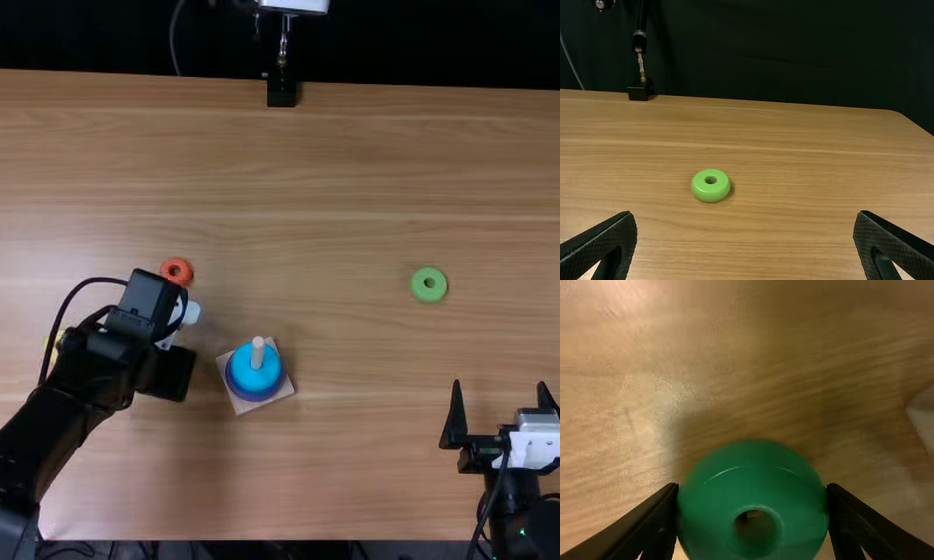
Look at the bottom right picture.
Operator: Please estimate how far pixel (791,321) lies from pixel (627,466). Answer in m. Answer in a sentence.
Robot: The distance from pixel (791,321) to pixel (627,466) is 0.094 meters.
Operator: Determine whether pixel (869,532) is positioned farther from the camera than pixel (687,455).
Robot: no
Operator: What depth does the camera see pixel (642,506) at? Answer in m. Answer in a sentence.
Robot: Along the camera's viewing axis, pixel (642,506) is 0.070 meters out.
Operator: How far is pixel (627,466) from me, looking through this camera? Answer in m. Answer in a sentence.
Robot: Pixel (627,466) lies at roughly 0.102 meters from the camera.
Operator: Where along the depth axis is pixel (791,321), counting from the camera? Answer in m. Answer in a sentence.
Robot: The picture puts pixel (791,321) at a depth of 0.090 meters.
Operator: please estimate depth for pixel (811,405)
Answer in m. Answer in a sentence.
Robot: Pixel (811,405) appears at a camera distance of 0.099 meters.
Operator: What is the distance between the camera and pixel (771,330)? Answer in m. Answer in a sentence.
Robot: The camera depth at pixel (771,330) is 0.090 meters.
